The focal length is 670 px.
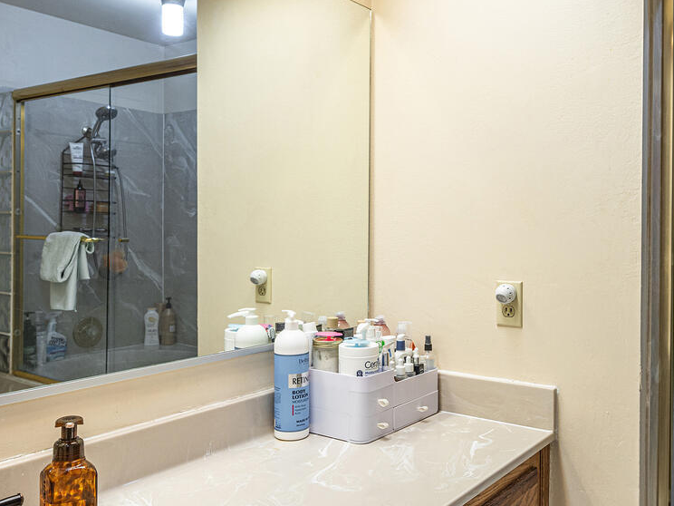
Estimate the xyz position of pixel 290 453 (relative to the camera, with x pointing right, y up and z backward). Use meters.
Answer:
(-0.10, -0.43, -1.43)

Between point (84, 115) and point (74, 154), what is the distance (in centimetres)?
8

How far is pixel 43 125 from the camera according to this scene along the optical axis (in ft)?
3.96

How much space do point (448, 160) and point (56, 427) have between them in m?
1.11

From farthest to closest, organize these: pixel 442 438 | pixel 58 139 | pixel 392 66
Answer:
pixel 392 66 > pixel 442 438 > pixel 58 139

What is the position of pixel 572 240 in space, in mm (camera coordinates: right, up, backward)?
(547, 27, -1525)

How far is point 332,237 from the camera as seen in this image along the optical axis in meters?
1.82

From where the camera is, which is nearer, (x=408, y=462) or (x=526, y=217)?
(x=408, y=462)

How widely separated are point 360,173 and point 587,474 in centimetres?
98

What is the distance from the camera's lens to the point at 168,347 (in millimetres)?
1413

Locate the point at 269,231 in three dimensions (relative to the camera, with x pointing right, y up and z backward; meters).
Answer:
(-0.16, 0.05, -1.67)

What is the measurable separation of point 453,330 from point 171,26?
3.10ft

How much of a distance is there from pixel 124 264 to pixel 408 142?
2.69 ft

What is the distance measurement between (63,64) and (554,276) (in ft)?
3.57

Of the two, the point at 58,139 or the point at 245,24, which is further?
the point at 245,24

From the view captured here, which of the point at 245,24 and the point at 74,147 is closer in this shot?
the point at 74,147

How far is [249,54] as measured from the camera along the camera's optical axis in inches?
64.6

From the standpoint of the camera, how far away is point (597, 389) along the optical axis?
1.48m

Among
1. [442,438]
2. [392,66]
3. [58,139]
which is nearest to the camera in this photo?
[58,139]

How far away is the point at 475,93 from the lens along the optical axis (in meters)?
1.69

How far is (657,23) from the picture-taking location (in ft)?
4.97

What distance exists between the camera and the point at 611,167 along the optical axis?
1.47 m

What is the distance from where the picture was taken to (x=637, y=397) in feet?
4.65
